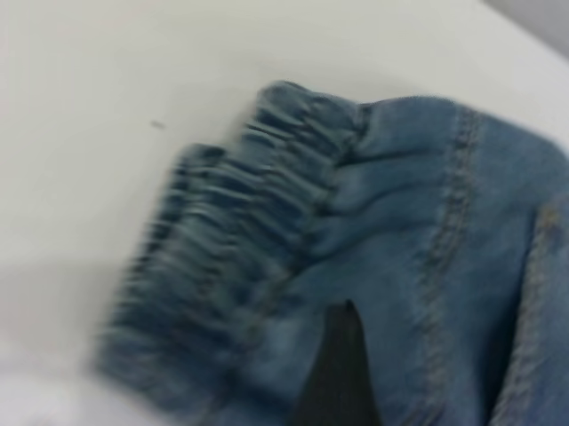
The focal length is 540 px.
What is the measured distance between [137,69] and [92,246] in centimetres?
11.6

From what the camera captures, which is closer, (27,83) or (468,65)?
(27,83)

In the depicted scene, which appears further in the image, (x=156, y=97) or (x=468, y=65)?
(x=468, y=65)

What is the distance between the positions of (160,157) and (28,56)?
0.09m

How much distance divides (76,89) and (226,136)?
0.09 meters

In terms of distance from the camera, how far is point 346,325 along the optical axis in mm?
117

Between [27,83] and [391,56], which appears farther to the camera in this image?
[391,56]

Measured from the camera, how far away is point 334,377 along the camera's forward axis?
9.5 cm

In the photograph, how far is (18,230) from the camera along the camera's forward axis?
0.28 meters

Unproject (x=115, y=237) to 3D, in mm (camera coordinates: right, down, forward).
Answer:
(-95, 10, 297)

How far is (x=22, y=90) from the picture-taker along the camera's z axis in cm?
30.1

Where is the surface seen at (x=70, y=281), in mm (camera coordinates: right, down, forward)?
(-112, 32, 281)

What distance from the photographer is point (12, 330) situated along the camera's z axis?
26.4 cm

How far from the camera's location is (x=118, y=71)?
329 mm

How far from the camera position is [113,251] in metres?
0.29

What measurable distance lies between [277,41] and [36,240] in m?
0.21

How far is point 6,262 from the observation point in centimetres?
27.2
